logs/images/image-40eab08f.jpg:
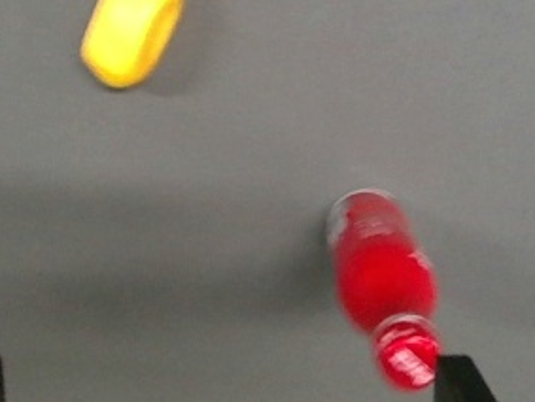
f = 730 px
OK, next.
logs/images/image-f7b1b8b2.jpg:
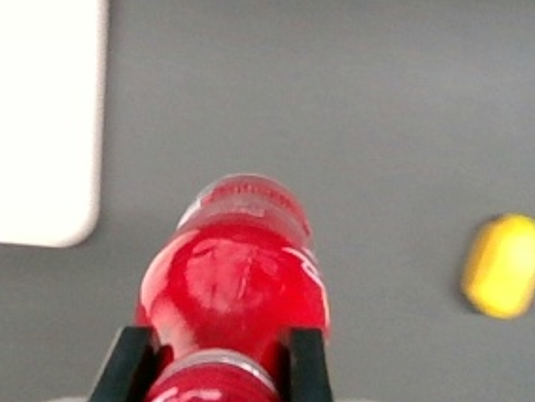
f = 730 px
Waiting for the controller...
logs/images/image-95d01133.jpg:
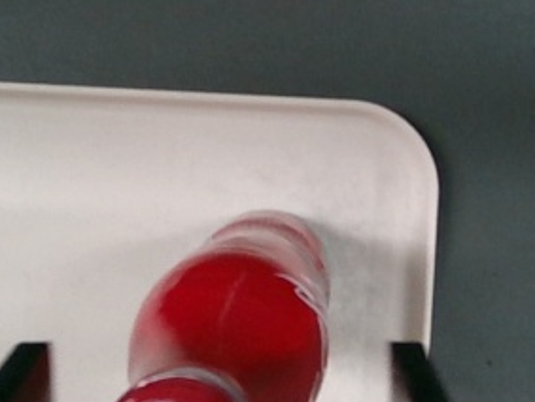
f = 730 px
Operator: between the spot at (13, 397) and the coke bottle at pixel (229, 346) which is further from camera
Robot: The coke bottle at pixel (229, 346).
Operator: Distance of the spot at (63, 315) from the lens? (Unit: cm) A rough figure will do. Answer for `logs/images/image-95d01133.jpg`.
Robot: Around 31 cm.
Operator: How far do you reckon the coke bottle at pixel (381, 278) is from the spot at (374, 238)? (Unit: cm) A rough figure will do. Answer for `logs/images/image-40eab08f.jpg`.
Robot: Around 4 cm.
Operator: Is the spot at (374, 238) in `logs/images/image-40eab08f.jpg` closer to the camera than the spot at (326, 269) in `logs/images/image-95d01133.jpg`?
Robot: No.
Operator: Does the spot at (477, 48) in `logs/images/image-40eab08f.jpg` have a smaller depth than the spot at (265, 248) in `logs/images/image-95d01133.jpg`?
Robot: No.
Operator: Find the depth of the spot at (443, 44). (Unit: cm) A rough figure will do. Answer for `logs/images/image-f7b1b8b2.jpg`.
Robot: Around 59 cm.
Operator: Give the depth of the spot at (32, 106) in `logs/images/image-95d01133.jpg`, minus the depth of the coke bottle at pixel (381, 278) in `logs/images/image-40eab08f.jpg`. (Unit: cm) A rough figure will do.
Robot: -5 cm.
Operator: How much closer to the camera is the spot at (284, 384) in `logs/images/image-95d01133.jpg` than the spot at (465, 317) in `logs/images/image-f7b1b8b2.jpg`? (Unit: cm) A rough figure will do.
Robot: 46 cm.
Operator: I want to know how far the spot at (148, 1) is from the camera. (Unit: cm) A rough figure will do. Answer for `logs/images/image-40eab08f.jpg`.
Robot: Around 41 cm.
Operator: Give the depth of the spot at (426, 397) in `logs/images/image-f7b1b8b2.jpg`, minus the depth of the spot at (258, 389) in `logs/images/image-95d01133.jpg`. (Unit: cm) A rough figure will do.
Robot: 48 cm.
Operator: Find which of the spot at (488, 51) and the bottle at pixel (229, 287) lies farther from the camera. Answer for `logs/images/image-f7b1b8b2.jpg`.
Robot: The spot at (488, 51).
